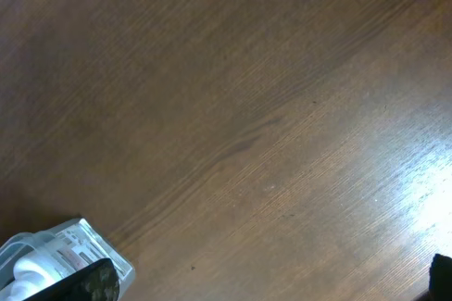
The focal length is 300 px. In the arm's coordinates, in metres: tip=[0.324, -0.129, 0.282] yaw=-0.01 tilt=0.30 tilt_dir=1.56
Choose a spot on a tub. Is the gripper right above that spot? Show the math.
Tub: pixel (52, 259)
Spot straight below the gripper: (263, 163)
Offset right in the image ≈ -0.214 m
Offset up in the image ≈ -0.090 m
Image right, in the arm's axes = (cos(yaw), sin(yaw)) = (cos(-0.01), sin(-0.01)) = (1.000, -0.010)
Image up, in the arm's axes = (-sin(yaw), cos(yaw)) = (0.010, 1.000)
Move = offset right * image right + offset up * image up = -0.214 * (1.000, -0.010) + (-0.090) * (0.010, 1.000) = (-0.215, -0.088) m
Target = tip + move = (0.324, -0.129) + (-0.215, -0.088) = (0.109, -0.217) m
Distance to move = sqrt((-0.215)^2 + (-0.088)^2) = 0.232 m
Lined up (within 0.02 m)? 0.232 >= 0.02, so no
